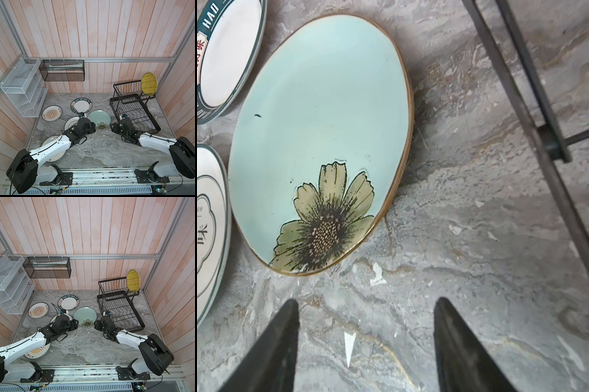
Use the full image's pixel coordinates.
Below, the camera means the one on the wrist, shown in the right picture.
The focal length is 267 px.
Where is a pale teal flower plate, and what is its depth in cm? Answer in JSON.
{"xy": [320, 124], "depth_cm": 23.2}
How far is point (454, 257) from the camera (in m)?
0.15
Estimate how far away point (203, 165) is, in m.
0.33
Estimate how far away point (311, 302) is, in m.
0.21
